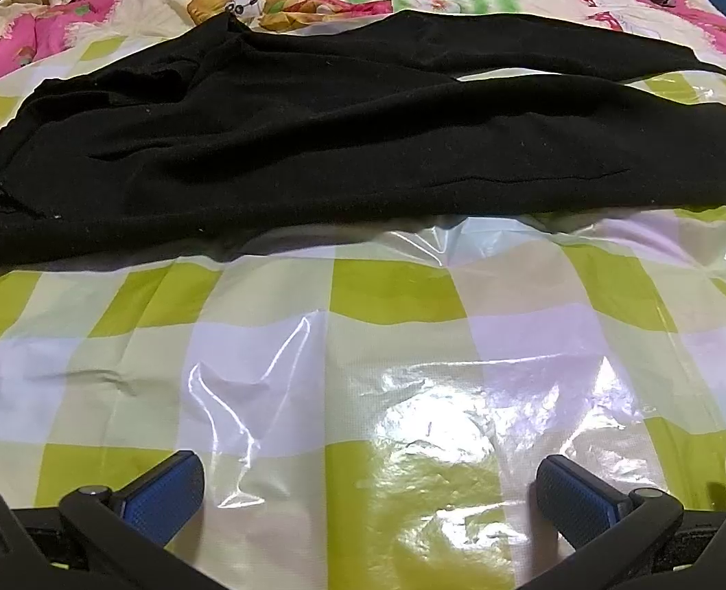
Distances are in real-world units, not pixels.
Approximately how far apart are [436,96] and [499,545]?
275mm

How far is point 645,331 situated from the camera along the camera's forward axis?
0.661 feet

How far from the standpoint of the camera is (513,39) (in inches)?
19.29

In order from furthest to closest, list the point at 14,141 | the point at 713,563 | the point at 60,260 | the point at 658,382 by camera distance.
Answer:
the point at 14,141 > the point at 60,260 > the point at 658,382 > the point at 713,563

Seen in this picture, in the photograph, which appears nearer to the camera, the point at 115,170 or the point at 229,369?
the point at 229,369

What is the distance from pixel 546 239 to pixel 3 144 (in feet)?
1.270

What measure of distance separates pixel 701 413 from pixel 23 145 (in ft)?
1.470

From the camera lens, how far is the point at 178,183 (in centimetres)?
27.6

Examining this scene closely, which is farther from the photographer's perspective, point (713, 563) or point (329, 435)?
point (329, 435)

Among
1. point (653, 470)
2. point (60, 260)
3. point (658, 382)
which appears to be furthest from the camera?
point (60, 260)

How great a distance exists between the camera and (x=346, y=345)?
7.59 inches

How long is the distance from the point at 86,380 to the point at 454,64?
39.3cm

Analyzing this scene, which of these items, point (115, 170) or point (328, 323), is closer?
point (328, 323)

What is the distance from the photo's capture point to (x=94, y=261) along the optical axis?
0.250 metres

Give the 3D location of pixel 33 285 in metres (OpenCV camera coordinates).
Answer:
(-0.179, -0.009, 0.237)

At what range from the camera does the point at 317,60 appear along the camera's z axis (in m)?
0.377

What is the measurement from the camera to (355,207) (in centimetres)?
25.9

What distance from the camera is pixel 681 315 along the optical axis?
0.683 ft

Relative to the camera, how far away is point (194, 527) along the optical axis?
14.5 cm

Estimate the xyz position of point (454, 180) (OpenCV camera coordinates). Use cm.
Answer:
(5.1, -6.4, 27.7)

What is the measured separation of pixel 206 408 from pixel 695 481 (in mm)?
181

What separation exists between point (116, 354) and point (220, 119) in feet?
0.627

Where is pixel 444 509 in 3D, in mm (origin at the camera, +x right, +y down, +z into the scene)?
(25, 66, 146)
